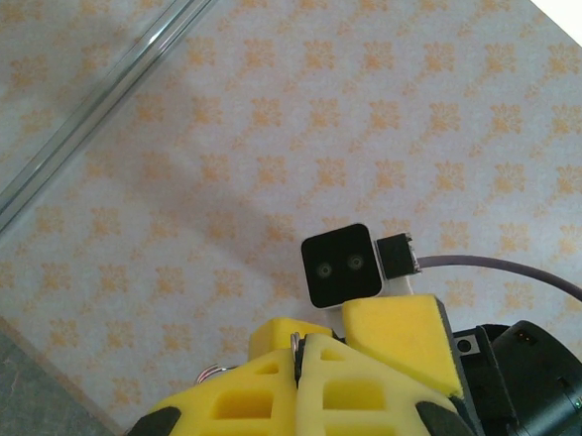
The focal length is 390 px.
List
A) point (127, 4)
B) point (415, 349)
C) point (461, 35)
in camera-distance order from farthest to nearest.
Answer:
point (461, 35) > point (127, 4) > point (415, 349)

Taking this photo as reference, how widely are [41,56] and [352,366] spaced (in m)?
0.561

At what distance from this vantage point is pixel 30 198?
2.035 ft

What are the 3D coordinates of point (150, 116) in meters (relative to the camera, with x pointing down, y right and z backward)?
(-0.164, -0.227, -0.628)

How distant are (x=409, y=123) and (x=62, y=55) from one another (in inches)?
19.81

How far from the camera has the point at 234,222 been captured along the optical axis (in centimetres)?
63.3

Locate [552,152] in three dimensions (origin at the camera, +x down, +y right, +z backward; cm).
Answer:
(-10.5, 41.7, -61.2)

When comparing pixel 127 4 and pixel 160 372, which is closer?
pixel 127 4

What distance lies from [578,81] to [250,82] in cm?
51.9

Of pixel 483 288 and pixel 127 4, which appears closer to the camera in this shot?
pixel 127 4

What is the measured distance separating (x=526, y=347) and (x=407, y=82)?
1.615 feet

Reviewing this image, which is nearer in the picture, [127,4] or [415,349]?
[415,349]

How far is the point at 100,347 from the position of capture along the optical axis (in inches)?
25.36

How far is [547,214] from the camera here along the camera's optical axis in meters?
0.617

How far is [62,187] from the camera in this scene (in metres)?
0.635

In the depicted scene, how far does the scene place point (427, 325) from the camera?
0.389 feet

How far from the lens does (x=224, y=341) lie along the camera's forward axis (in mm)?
639

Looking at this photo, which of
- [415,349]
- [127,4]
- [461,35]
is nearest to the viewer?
[415,349]

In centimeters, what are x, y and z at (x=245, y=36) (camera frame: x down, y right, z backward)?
(-29.2, -7.3, -62.0)

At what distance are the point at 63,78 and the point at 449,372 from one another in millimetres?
602

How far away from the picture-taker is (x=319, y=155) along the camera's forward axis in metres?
0.625

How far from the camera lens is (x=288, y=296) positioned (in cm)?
63.5

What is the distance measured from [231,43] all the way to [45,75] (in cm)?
27.1
